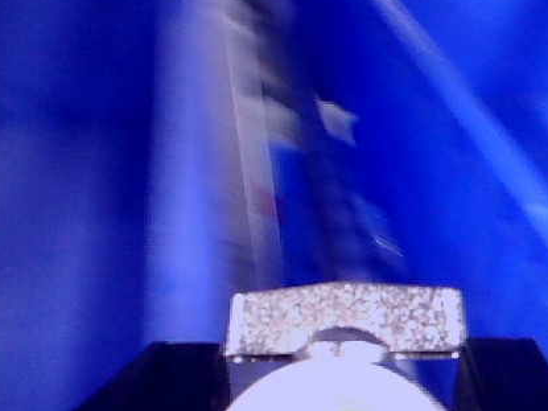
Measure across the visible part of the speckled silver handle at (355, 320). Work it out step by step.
True span ≈ 4.2 cm
Opposite edges: (229, 323), (466, 318)
Span in pixels = √((466 - 229)² + (323 - 318)²) = 237 px
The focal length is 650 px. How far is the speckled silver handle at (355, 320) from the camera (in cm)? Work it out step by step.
Depth = focal length × true span / span in pixels = 650 × 4.2 / 237 = 11.5 cm
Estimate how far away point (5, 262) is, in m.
0.450
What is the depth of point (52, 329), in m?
0.410
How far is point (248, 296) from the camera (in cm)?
12.0
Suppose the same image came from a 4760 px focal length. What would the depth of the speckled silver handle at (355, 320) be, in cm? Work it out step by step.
Depth = focal length × true span / span in pixels = 4760 × 4.2 / 237 = 84.4 cm
